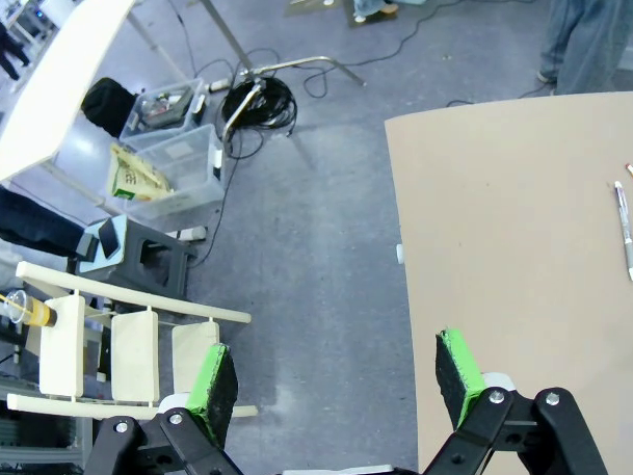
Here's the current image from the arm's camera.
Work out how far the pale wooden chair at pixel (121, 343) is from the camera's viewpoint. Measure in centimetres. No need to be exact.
117
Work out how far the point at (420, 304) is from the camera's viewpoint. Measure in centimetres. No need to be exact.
45
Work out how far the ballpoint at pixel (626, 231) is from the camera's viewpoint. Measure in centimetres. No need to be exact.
38
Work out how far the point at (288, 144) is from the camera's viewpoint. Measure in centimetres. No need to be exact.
173
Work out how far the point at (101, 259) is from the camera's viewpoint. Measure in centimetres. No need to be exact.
131
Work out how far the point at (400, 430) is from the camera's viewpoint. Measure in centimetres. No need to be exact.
117
